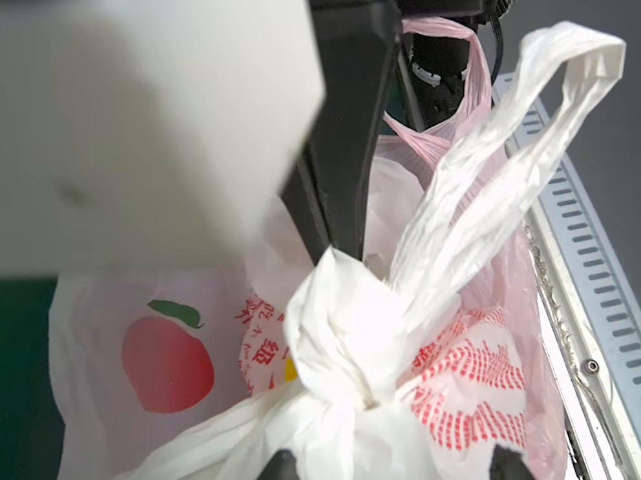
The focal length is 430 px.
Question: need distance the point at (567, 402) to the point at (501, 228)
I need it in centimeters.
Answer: About 21.4 cm

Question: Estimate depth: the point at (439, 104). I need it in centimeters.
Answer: About 40.7 cm

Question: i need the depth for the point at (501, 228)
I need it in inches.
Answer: About 5.5 in

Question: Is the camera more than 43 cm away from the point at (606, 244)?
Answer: No

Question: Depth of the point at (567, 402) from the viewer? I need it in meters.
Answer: About 0.283 m

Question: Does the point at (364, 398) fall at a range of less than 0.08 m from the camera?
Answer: No

